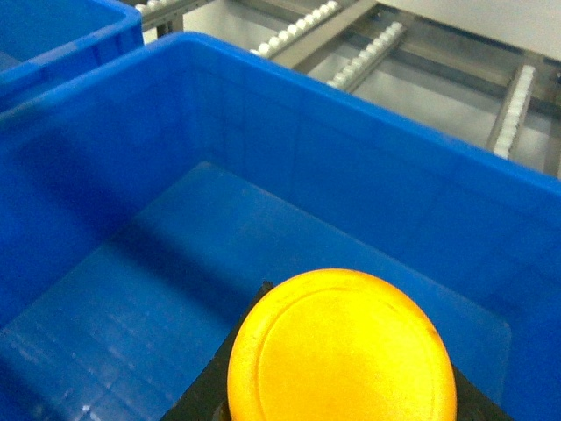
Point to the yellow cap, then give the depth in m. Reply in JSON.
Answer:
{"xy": [341, 352], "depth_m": 0.061}

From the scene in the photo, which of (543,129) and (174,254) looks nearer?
(174,254)

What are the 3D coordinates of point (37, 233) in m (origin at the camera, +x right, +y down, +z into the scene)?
(-0.209, 0.014, 0.295)

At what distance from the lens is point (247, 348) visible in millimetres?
63

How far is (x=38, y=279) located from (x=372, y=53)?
692mm

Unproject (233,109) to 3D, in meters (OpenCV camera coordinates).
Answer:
(-0.054, -0.111, 0.364)

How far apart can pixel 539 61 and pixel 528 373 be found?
720 mm

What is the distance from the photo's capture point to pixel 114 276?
35.2 cm

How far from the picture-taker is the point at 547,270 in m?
0.286

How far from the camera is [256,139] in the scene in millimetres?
376

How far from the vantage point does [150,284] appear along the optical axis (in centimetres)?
35.2

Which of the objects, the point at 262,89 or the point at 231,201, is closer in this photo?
the point at 262,89

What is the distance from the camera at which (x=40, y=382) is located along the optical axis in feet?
0.942

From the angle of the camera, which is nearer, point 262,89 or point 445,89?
point 262,89

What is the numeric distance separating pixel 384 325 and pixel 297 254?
0.321 meters

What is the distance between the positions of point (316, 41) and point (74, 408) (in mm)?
668

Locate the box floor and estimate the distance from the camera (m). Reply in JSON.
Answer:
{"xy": [176, 288], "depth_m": 0.352}

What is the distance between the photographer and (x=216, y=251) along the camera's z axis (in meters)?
0.380

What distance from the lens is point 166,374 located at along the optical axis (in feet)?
0.990
